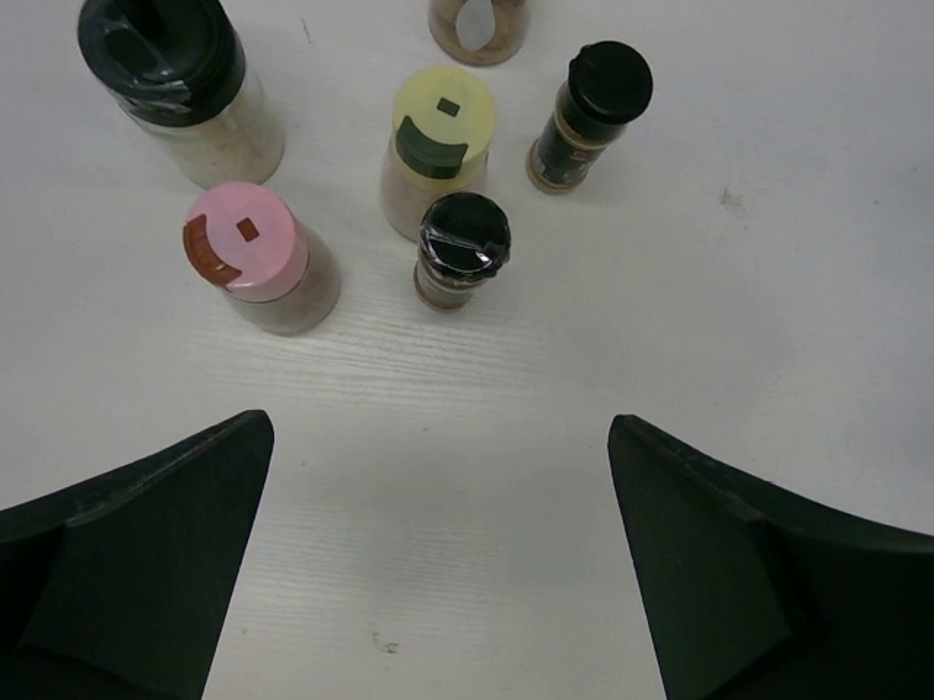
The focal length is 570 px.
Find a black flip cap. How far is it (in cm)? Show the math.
Pixel: (464, 229)
Edge pixels: (421, 237), (510, 237)
Apparent span = 510 - 421 = 89 px
Physical span ~ 3.9 cm
Depth = focal length * physical span / apparent span = 570 * 3.9 / 89 = 25.0 cm
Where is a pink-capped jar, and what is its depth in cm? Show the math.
Pixel: (248, 244)
Edge pixels: (224, 295), (298, 221)
Apparent span = sqrt((298 - 224)**2 + (295 - 221)**2) = 105 px
Physical span ~ 4.4 cm
Depth = focal length * physical span / apparent span = 570 * 4.4 / 105 = 23.9 cm
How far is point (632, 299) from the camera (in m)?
0.36
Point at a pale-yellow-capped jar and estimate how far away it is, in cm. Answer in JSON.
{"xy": [445, 110], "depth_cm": 25.1}
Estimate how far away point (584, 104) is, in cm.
26.3
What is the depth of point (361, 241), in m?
0.35
